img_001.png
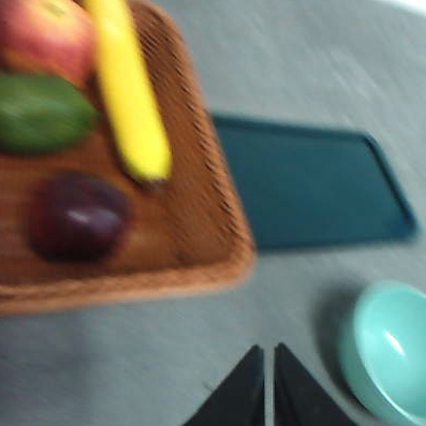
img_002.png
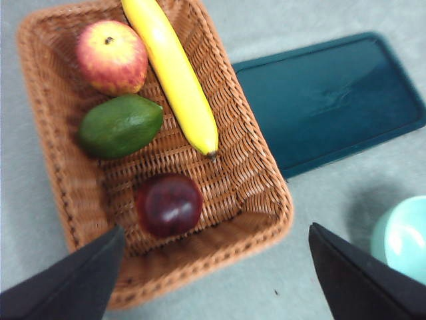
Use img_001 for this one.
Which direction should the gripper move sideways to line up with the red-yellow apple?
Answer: left
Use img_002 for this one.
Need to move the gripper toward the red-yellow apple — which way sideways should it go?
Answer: left
